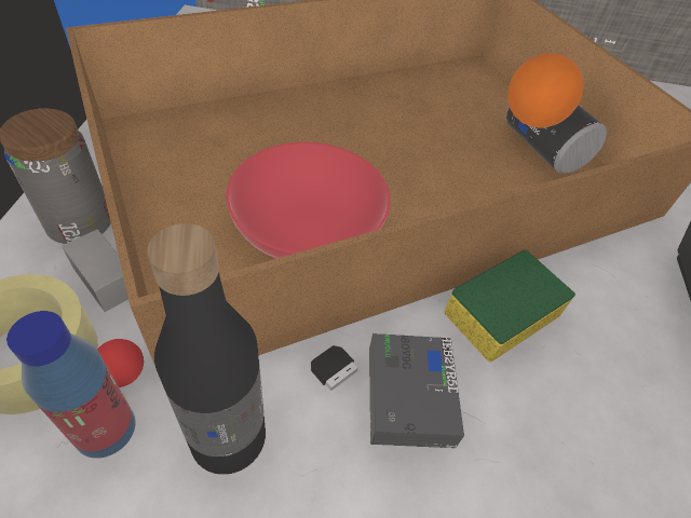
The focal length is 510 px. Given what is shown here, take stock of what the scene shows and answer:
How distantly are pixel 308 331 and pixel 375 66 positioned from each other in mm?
475

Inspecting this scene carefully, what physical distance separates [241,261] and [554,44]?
1.716ft

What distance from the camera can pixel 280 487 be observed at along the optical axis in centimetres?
39.0

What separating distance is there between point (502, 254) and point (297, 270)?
234mm

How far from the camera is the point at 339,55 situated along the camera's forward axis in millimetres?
730

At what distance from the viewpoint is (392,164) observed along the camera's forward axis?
2.108 feet

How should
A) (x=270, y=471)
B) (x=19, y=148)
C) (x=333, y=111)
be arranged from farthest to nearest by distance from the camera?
(x=333, y=111), (x=19, y=148), (x=270, y=471)

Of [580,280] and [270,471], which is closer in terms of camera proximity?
[270,471]

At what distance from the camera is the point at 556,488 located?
1.333 ft

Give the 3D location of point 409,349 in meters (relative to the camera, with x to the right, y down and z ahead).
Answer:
(0.056, 0.078, 0.443)

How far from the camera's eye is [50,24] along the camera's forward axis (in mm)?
923

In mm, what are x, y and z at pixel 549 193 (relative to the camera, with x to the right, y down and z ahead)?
(185, -60, 466)

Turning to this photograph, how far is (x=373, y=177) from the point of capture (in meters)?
0.559

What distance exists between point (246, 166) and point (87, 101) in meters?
0.159

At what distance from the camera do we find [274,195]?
574 millimetres

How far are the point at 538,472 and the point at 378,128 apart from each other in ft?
1.499

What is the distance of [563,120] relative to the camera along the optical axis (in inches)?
23.50

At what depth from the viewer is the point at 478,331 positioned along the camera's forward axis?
1.532 feet

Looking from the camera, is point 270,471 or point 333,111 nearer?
point 270,471

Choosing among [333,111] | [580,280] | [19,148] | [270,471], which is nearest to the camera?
[270,471]

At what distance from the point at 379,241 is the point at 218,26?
1.294 ft

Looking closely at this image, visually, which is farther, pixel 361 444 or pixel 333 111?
pixel 333 111

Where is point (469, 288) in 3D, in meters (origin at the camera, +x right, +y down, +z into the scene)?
(0.116, 0.028, 0.479)
